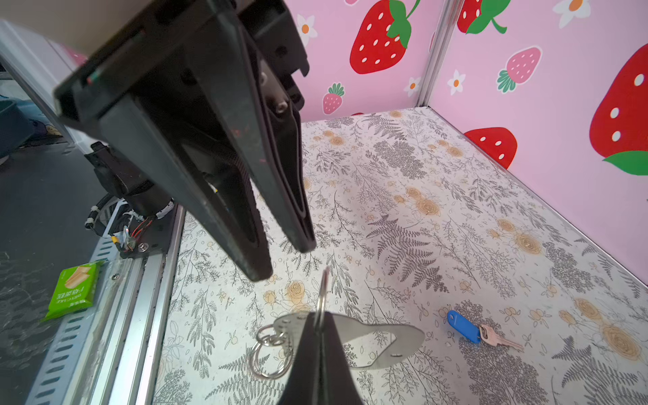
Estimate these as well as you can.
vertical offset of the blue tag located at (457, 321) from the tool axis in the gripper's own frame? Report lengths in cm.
The up/down move of the end effector in its own frame that lines it up with the blue tag located at (457, 321) is 19 centimetres down.
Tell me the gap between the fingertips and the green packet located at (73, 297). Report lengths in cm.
42 centimetres, roughly.
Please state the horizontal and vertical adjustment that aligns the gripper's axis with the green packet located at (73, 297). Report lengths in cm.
Shift 34 centimetres to the left and 17 centimetres down.
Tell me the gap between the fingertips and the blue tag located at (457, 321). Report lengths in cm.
30 centimetres, roughly.
